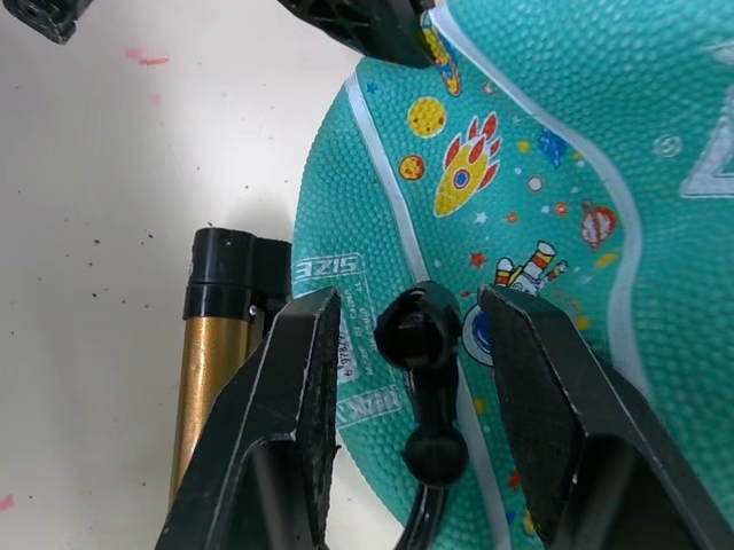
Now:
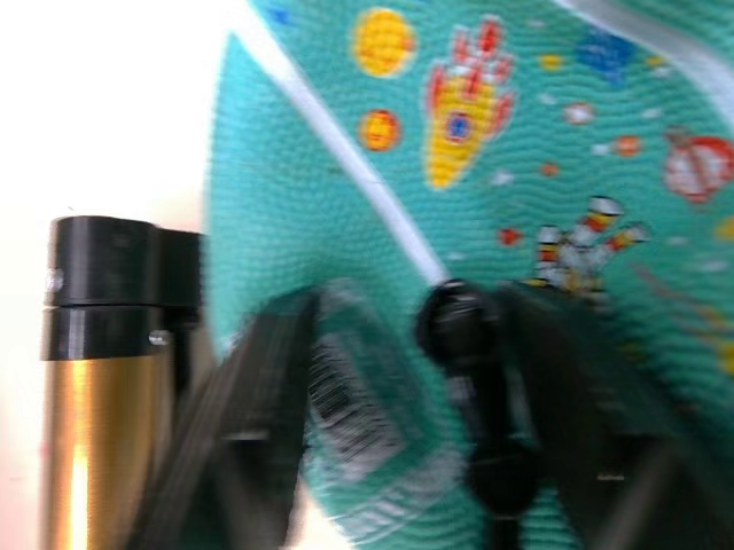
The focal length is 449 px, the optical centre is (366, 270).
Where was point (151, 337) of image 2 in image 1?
[247, 308]
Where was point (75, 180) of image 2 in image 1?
[201, 205]
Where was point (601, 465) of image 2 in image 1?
on the gripper
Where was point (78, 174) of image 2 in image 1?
[204, 201]
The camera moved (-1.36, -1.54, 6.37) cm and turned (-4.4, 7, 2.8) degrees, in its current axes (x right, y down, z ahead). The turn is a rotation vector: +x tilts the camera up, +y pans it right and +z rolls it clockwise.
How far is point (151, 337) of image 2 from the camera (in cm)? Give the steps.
Same point in image 1: (247, 308)
Lens distortion: small
Without the rotation = (247, 308) rotated by (4.4, -7, -2.8) degrees = (188, 282)
Disparity in y = 282 - 337 = -55 px
Pixels from centre = 282 - 270 = 12 px
Depth = (focal length * move down - pixels from centre * move ahead) / disparity = (449 * (-1.54) - 12 * 6.37) / (-55) = (-691.46 - 76.44) / (-55) = -767.9 / (-55) = 14.0 cm
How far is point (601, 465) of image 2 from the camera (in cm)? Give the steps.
Same point in image 1: it moves with the camera, so can't triangulate
Depth by eye: about 6.2 cm
